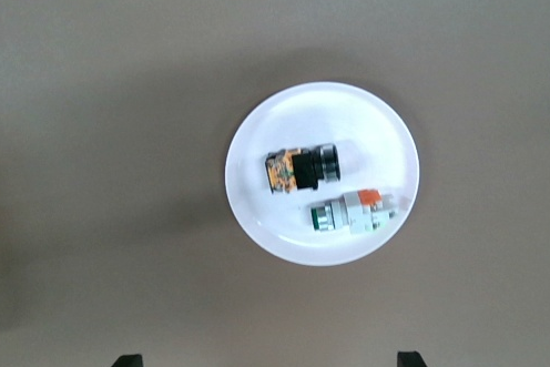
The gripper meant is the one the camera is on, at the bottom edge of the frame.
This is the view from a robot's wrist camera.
Would you say the plate @ (374, 138) is less than 20cm from the gripper's fingertips?

No.

I need the distance between the fingertips and the orange switch @ (303, 167). Give it in centimetres. Just the number.

24.8

